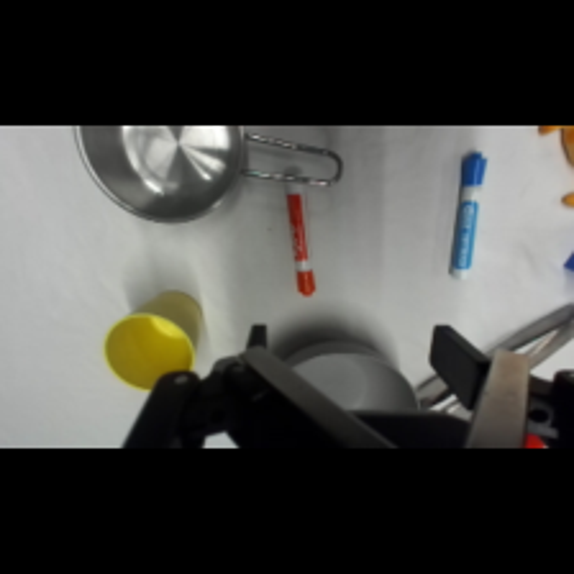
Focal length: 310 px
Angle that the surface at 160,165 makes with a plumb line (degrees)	88
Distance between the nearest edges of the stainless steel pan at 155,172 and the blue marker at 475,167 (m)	0.132
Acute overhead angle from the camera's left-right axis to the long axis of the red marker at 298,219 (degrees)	82
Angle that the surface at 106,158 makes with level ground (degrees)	83
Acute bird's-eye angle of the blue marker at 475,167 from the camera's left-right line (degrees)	87
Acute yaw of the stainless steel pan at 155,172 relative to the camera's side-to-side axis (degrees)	0
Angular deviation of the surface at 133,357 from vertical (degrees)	9
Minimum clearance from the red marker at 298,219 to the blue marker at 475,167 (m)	0.146
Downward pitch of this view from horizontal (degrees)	71
